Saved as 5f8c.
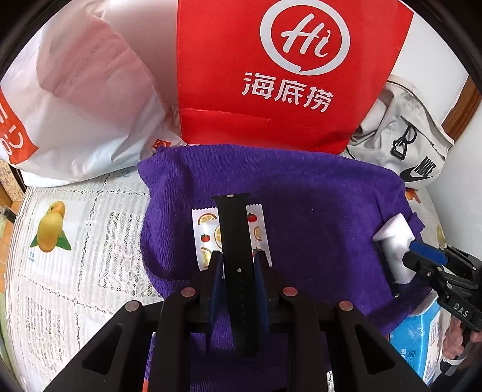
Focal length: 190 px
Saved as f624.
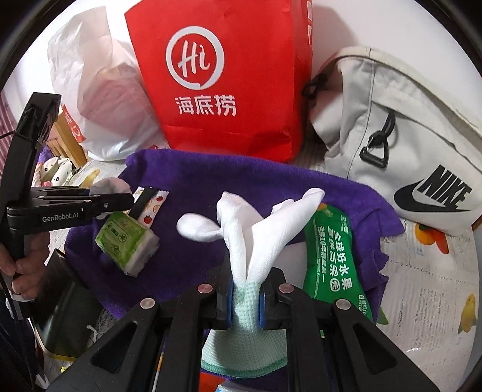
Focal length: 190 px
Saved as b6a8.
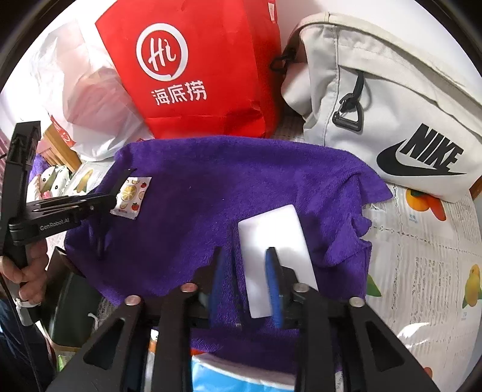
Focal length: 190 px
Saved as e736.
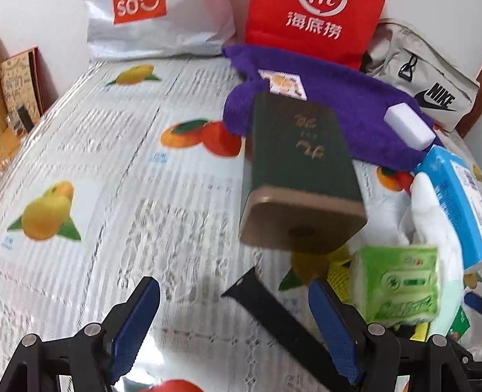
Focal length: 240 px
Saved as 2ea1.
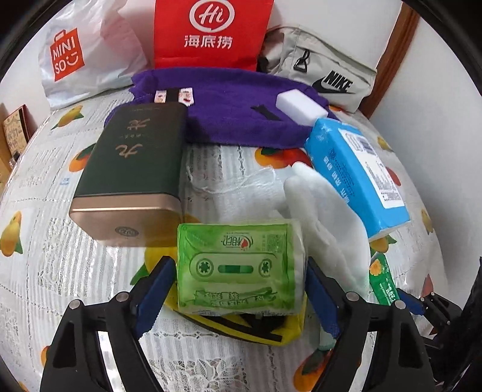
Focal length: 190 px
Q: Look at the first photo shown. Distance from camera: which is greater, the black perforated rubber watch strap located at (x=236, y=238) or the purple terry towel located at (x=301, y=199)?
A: purple terry towel
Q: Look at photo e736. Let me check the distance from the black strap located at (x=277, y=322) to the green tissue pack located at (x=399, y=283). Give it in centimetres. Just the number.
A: 8.6
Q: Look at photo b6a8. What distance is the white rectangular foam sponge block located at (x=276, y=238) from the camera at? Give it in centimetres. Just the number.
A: 13.4
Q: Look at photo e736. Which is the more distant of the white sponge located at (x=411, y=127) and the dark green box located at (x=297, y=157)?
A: white sponge
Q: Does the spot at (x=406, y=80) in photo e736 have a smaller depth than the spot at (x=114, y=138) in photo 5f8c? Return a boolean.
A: false
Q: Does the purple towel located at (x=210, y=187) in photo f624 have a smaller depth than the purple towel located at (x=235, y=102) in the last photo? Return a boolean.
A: true
